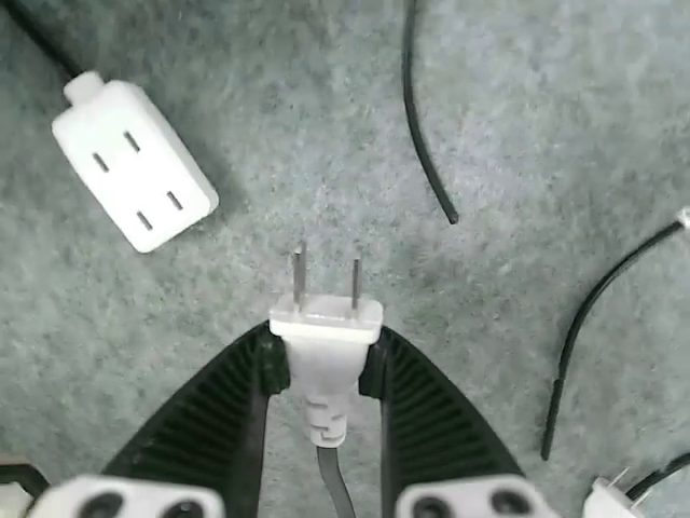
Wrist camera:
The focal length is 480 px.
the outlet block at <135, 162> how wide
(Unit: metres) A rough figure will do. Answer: Something like 0.03 metres.
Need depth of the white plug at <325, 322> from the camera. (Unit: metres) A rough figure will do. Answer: 0.12 metres, roughly.
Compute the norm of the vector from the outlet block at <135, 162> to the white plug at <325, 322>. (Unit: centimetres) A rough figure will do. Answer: 9 centimetres or so.
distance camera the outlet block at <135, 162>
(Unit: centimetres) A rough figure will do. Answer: Around 16 centimetres.
